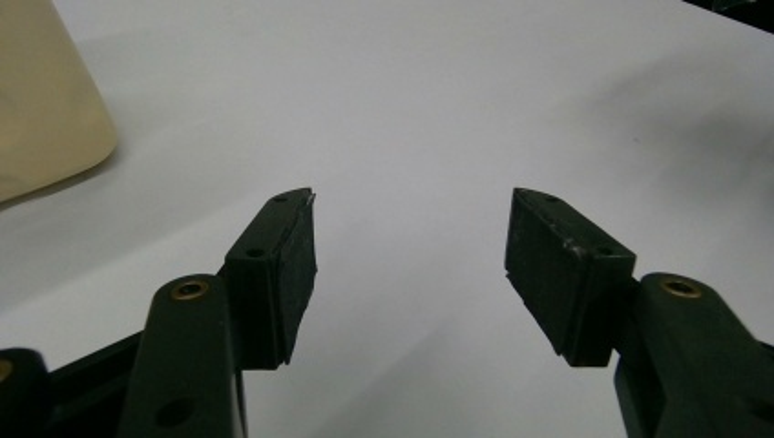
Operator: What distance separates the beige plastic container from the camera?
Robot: approx. 15.9 cm
